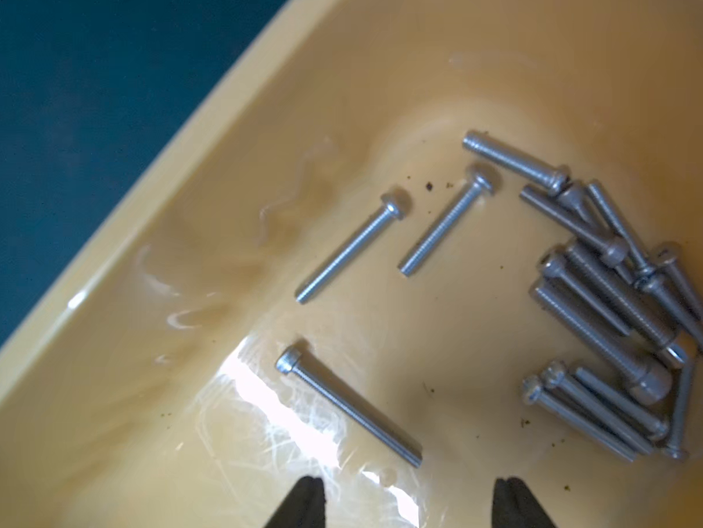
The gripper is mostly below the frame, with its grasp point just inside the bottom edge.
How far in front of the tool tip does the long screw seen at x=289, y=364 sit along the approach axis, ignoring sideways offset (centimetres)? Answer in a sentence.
The remaining forward travel before the fingers are even with the long screw seen at x=289, y=364 is 4.4 centimetres.
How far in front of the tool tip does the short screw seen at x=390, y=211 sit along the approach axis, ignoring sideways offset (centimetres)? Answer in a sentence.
The remaining forward travel before the fingers are even with the short screw seen at x=390, y=211 is 6.3 centimetres.
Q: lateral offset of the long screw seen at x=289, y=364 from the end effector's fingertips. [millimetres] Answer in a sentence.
In the left-right direction, the long screw seen at x=289, y=364 is displaced from the claw by 35 millimetres left.
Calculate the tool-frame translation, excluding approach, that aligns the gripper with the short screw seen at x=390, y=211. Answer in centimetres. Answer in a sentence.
The sideways and vertical offset from the gripper's axis to the short screw seen at x=390, y=211 is 0.1 centimetres left and 5.0 centimetres up.
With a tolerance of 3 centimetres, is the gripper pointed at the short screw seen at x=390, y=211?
nope
